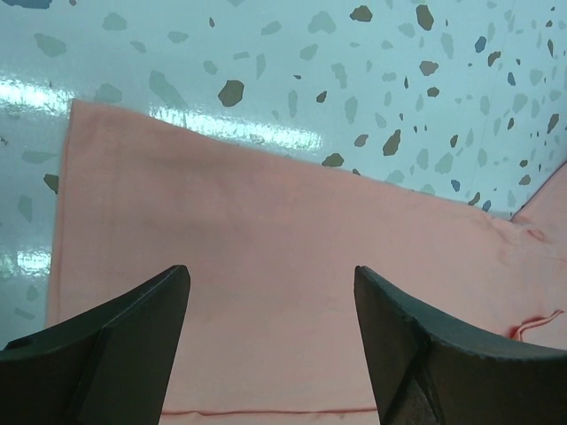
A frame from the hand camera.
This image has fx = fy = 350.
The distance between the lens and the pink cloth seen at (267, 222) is 252 millimetres.
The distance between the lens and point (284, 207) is 256 millimetres.
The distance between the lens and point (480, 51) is 308 millimetres.
